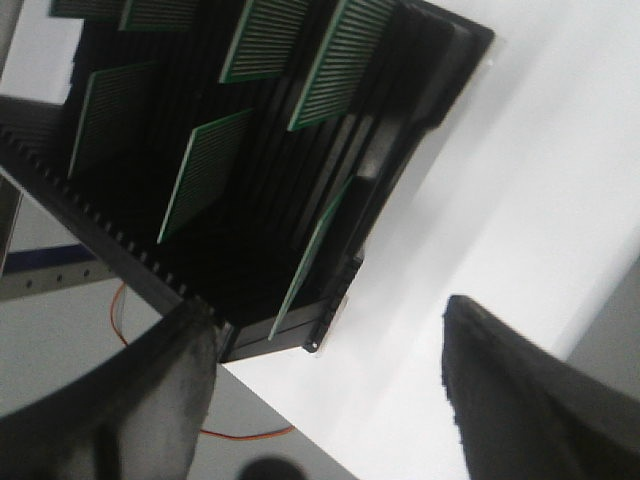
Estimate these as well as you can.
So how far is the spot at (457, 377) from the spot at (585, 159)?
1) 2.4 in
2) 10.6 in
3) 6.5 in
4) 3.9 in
3
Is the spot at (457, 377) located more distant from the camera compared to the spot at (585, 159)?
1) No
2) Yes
1
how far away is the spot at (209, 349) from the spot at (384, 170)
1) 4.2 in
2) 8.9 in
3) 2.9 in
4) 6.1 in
4
